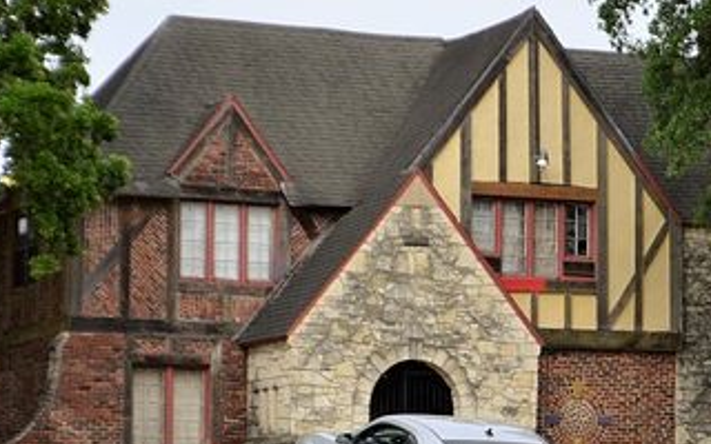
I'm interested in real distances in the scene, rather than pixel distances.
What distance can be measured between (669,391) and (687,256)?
2435mm

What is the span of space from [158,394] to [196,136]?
4.37 m

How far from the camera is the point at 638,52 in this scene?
37.4 meters

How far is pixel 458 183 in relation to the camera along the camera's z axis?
3638 centimetres

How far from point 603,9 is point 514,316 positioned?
6.06 meters

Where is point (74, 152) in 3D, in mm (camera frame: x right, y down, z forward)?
(-2913, -725, 22414)

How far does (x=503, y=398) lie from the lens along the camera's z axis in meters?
34.4

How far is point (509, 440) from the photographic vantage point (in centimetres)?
2357

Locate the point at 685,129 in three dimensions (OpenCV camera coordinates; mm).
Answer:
(5477, -1534, 35367)

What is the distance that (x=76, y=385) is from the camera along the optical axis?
3523 centimetres

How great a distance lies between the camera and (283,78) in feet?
129

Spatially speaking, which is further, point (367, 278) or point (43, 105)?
point (367, 278)

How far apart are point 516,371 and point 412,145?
4.72 metres

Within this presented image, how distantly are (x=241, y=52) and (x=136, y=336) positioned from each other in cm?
650

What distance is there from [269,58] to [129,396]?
7.50 metres

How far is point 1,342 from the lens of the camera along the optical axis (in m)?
39.4

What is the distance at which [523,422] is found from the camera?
112 feet

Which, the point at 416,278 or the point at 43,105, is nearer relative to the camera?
the point at 43,105

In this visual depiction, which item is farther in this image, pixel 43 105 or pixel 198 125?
pixel 198 125

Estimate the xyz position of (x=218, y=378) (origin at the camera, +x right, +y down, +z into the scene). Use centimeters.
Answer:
(-227, 261, 3571)

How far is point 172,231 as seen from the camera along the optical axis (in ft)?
118
